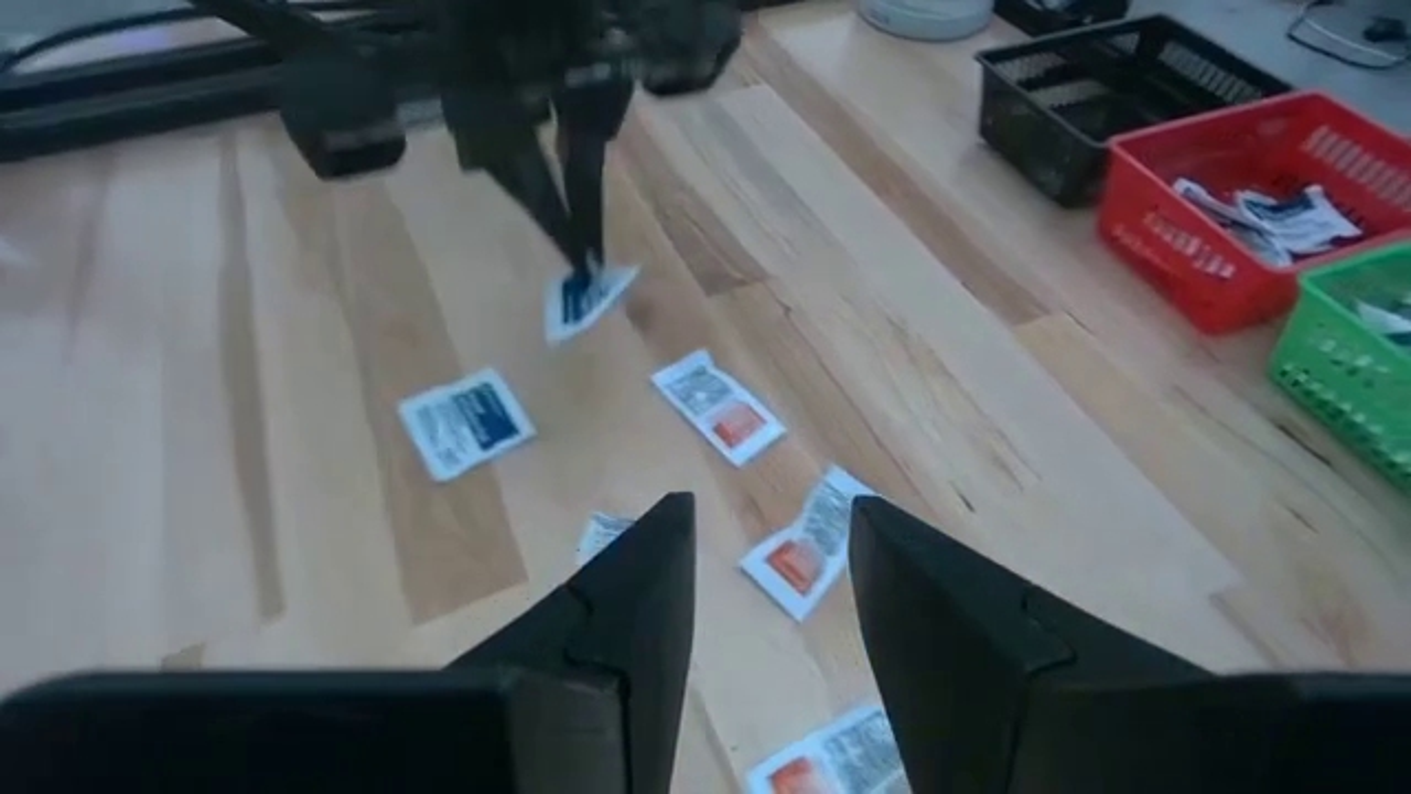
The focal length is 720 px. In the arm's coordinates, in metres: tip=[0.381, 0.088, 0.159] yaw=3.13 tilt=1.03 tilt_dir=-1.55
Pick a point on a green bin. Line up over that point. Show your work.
Green bin: at (1339, 367)
Spot straight below the gripper: (757, 765)
Gap right in the image ≈ 0.261 m
Gap up in the image ≈ 0.153 m
Image right, in the arm's axes = (cos(yaw), sin(yaw)) = (cos(3.13), sin(3.13)) = (-1.000, 0.012)
Image up, in the arm's axes = (-sin(yaw), cos(yaw)) = (-0.012, -1.000)
Move = gap right · image right + gap up · image up = 0.261 · (-1.000, 0.012) + 0.153 · (-0.012, -1.000) = (-0.263, -0.150) m
Goal = tip + move = (0.381, 0.088) + (-0.263, -0.150) = (0.118, -0.062) m
Length of the move = √((-0.263)² + (-0.150)²) = 0.303 m
Already lined up (within 0.02 m)? 0.303 ≥ 0.02, so no
